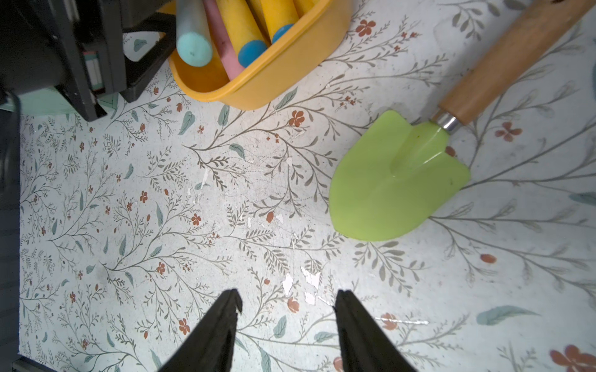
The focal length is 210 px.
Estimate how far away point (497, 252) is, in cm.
14.1
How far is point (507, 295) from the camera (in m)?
0.138
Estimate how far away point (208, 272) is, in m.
0.245
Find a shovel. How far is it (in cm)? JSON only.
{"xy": [398, 177], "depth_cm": 16.3}
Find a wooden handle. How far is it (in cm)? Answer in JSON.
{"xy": [464, 101], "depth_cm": 13.3}
